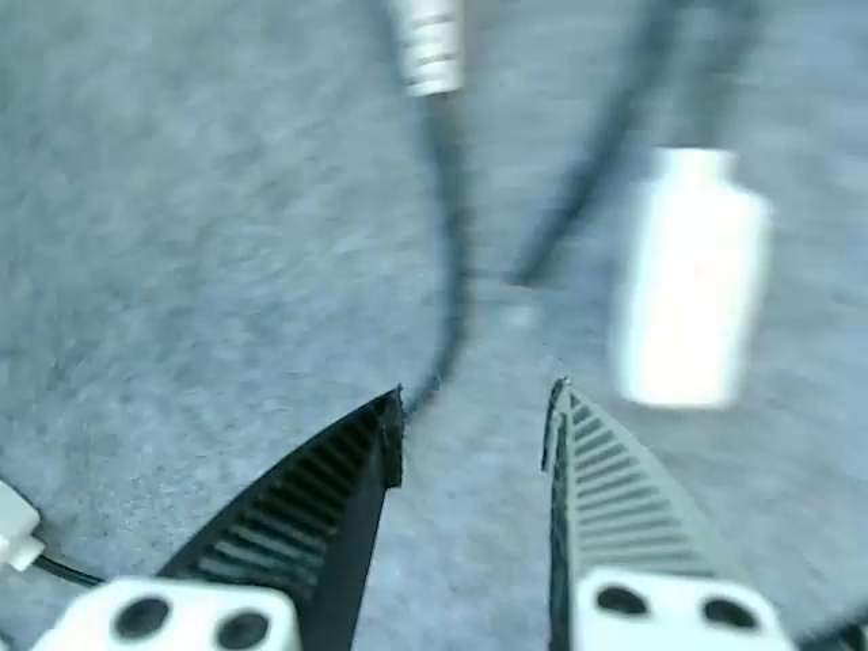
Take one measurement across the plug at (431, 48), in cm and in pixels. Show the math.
Physical span ≈ 1.5 cm
Endpoints: (400, 48), (463, 48)
Span in pixels = 463 − 400 = 63 px
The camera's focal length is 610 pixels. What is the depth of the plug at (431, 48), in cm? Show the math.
Distance = focal length × physical span ÷ span in pixels = 610 × 1.5 ÷ 63 = 14.5 cm
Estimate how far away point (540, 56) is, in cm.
14.1
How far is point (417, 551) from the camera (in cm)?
19.7
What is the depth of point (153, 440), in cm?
19.2
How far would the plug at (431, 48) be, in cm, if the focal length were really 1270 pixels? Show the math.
Distance = focal length × physical span ÷ span in pixels = 1270 × 1.5 ÷ 63 = 30.2 cm
